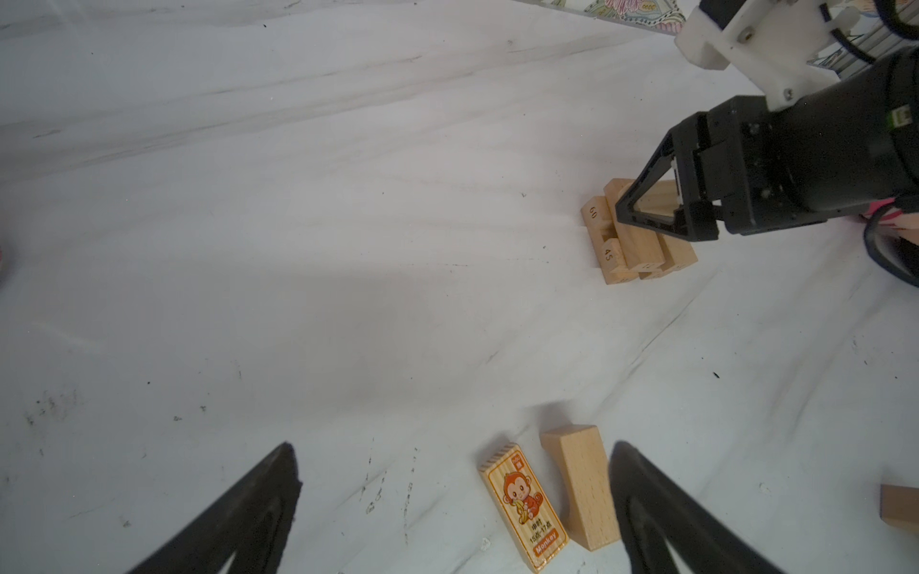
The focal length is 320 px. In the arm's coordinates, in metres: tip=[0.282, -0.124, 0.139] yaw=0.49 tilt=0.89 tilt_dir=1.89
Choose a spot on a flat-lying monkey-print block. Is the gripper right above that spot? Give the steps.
Flat-lying monkey-print block: at (525, 508)
Going straight down, the gripper lands at: (410, 443)
Error right in the picture ≈ 0.072 m
Error up in the picture ≈ -0.035 m
Picture right, in the arm's axes = (cos(yaw), sin(yaw)) = (cos(0.49), sin(0.49)) = (0.882, 0.471)
Picture up, in the arm's axes = (-sin(yaw), cos(yaw)) = (-0.471, 0.882)
Move = error right * picture right + error up * picture up = 0.072 * (0.882, 0.471) + (-0.035) * (-0.471, 0.882) = (0.080, 0.003) m
Goal = tip + move = (0.282, -0.124) + (0.080, 0.003) = (0.362, -0.121) m
Length of the move = sqrt(0.080^2 + 0.003^2) = 0.080 m
Lined up (within 0.02 m)? 0.080 >= 0.02, so no
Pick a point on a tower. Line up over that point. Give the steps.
Tower: at (632, 237)
Going straight down, the gripper lands at: (410, 443)
Error right in the picture ≈ 0.165 m
Error up in the picture ≈ 0.137 m
Picture right, in the arm's axes = (cos(yaw), sin(yaw)) = (cos(0.49), sin(0.49)) = (0.882, 0.471)
Picture up, in the arm's axes = (-sin(yaw), cos(yaw)) = (-0.471, 0.882)
Move = error right * picture right + error up * picture up = 0.165 * (0.882, 0.471) + 0.137 * (-0.471, 0.882) = (0.081, 0.199) m
Goal = tip + move = (0.282, -0.124) + (0.081, 0.199) = (0.363, 0.075) m
Length of the move = sqrt(0.081^2 + 0.199^2) = 0.215 m
Already lined up (within 0.02 m)? 0.215 >= 0.02, so no
